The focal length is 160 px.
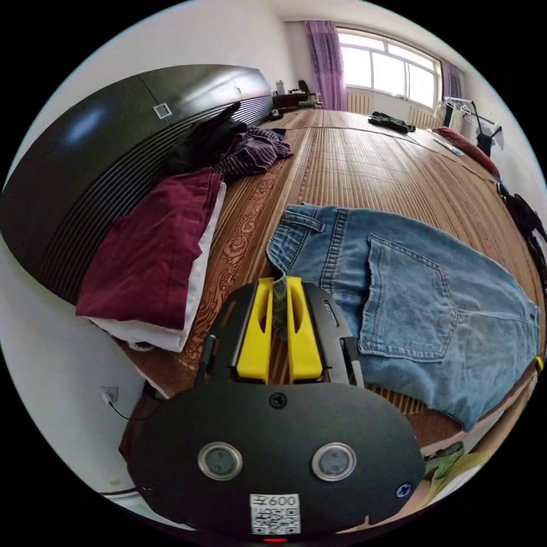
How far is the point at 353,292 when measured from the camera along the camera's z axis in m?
0.45
